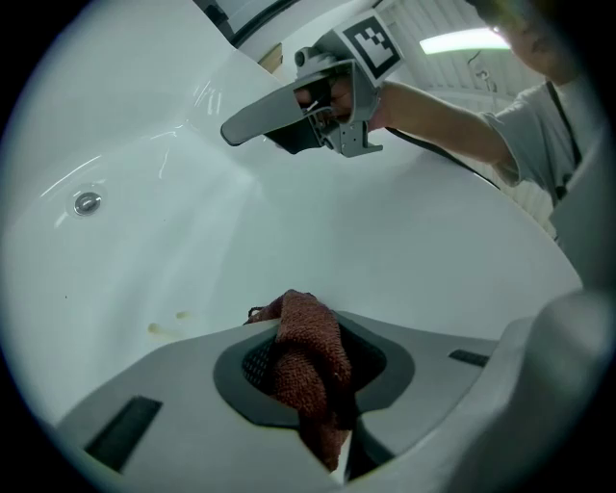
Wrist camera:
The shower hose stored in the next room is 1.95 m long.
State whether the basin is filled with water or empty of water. It looks empty of water.
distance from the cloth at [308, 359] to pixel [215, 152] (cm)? around 69.6 centimetres
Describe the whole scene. A gripper holds a reddish-brown cloth over a glossy white basin that has a round metal drain and a few yellowish spots. A person in a light short-sleeved top reaches in from the right, holding another grey gripper with a black-and-white square marker on it. A bright light shines overhead.
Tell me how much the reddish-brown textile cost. I can't tell its price from the photo.
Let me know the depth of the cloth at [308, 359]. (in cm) around 7.0 centimetres
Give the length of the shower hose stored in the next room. The shower hose is 1.95 m long.
